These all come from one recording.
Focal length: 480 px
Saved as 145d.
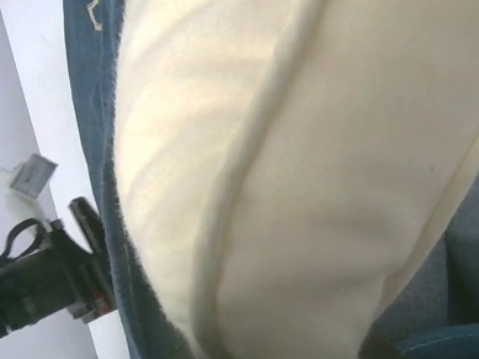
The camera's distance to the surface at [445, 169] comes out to 4 inches.
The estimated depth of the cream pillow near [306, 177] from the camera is 4 inches.
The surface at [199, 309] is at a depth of 4 inches.
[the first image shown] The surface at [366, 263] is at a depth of 4 inches.
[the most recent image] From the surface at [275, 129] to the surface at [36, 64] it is 33 inches.
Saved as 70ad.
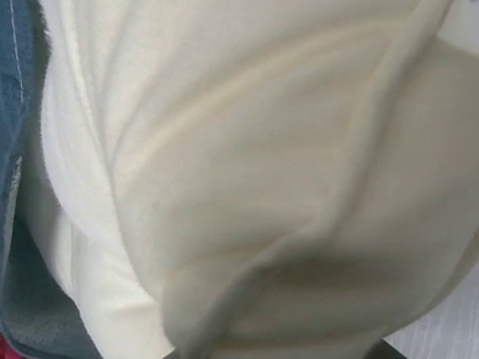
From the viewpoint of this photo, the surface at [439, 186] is 4 inches away.
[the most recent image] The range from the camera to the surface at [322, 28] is 4 inches.
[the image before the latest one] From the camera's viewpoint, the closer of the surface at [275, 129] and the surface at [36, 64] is the surface at [275, 129].
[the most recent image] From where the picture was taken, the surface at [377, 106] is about 4 inches away.
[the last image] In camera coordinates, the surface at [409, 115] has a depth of 4 inches.
